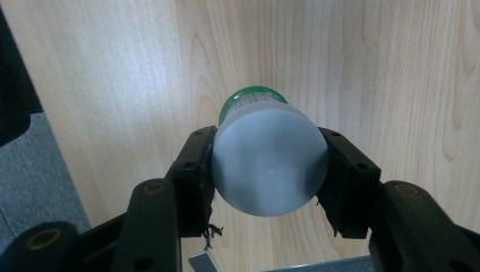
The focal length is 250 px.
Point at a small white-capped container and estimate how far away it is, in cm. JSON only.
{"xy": [270, 164], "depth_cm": 8.1}
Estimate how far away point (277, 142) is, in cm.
7.9
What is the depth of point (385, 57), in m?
0.198
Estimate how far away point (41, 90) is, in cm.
18.7
